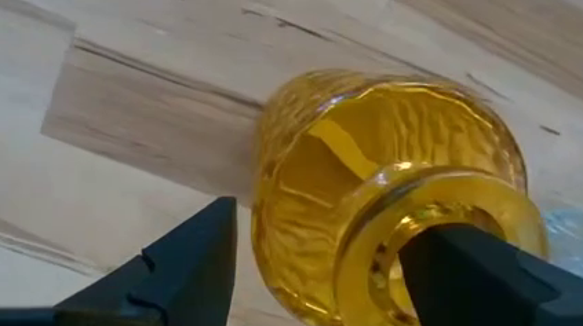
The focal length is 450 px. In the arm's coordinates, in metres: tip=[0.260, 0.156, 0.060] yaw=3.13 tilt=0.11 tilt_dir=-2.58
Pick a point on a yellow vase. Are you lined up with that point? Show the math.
Yellow vase: at (390, 160)
Spot straight below the gripper: (325, 214)
Offset right in the image ≈ 0.013 m
Offset up in the image ≈ 0.016 m
Image right, in the arm's axes = (cos(yaw), sin(yaw)) = (cos(3.13), sin(3.13)) = (-1.000, 0.012)
Image up, in the arm's axes = (-sin(yaw), cos(yaw)) = (-0.012, -1.000)
Move = offset right × image right + offset up × image up = 0.013 × (-1.000, 0.012) + 0.016 × (-0.012, -1.000) = (-0.013, -0.016) m
Target = tip + move = (0.260, 0.156) + (-0.013, -0.016) = (0.247, 0.140) m
Distance to move = √((-0.013)² + (-0.016)²) = 0.021 m
Lined up (within 0.02 m)? 0.021 ≥ 0.02, so no
